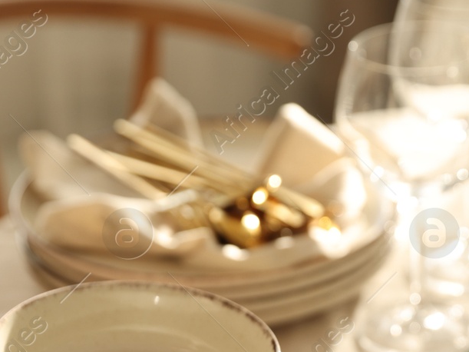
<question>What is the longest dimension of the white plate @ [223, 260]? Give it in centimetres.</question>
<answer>about 24.0 cm</answer>
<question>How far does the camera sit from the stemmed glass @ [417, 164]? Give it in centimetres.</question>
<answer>about 122.2 cm</answer>
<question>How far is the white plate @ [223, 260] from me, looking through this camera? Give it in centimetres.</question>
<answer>about 124.6 cm</answer>
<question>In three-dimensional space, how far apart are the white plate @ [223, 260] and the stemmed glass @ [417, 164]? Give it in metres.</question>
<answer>about 0.149 m</answer>
